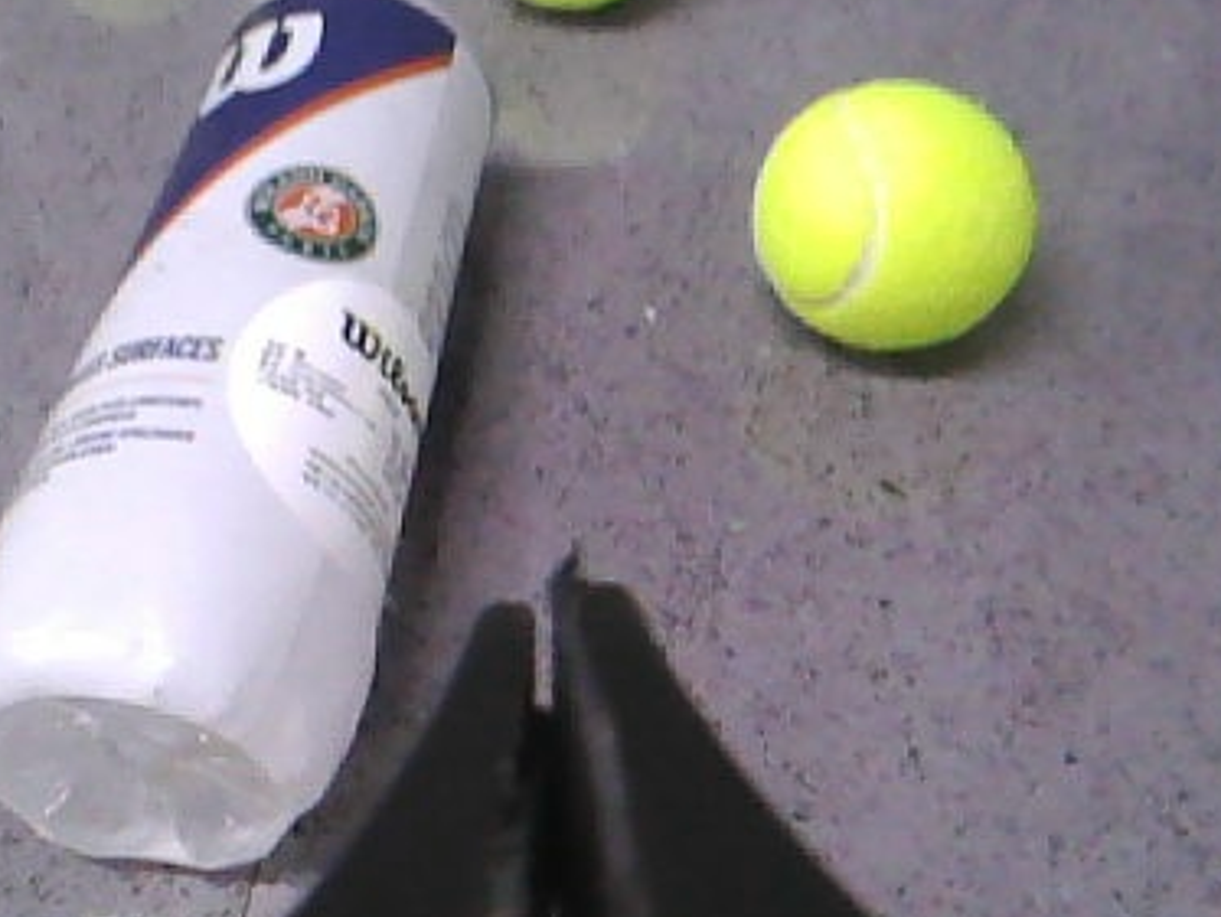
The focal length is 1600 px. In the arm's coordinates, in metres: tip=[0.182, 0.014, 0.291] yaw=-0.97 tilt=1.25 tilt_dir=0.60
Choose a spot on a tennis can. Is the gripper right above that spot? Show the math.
Tennis can: at (161, 657)
Where the gripper would land: below the picture
Offset right in the picture ~ -0.065 m
Offset up in the picture ~ 0.096 m
Picture right, in the arm's axes = (cos(yaw), sin(yaw)) = (cos(-0.97), sin(-0.97)) = (0.565, -0.825)
Picture up, in the arm's axes = (-sin(yaw), cos(yaw)) = (0.825, 0.565)
Move = offset right * picture right + offset up * picture up = -0.065 * (0.565, -0.825) + 0.096 * (0.825, 0.565) = (0.042, 0.108) m
Goal = tip + move = (0.182, 0.014) + (0.042, 0.108) = (0.224, 0.122) m
Length of the move = sqrt(0.042**2 + 0.108**2) = 0.116 m
Lined up (within 0.02 m)? 0.116 >= 0.02, so no
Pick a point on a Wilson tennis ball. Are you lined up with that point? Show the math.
Wilson tennis ball: at (896, 197)
Where the gripper would land: below the picture
Offset right in the picture ~ 0.080 m
Offset up in the picture ~ 0.228 m
Picture right, in the arm's axes = (cos(yaw), sin(yaw)) = (cos(-0.97), sin(-0.97)) = (0.565, -0.825)
Picture up, in the arm's axes = (-sin(yaw), cos(yaw)) = (0.825, 0.565)
Move = offset right * picture right + offset up * picture up = 0.080 * (0.565, -0.825) + 0.228 * (0.825, 0.565) = (0.233, 0.063) m
Goal = tip + move = (0.182, 0.014) + (0.233, 0.063) = (0.415, 0.077) m
Length of the move = sqrt(0.233**2 + 0.063**2) = 0.241 m
Lined up (within 0.02 m)? 0.241 >= 0.02, so no
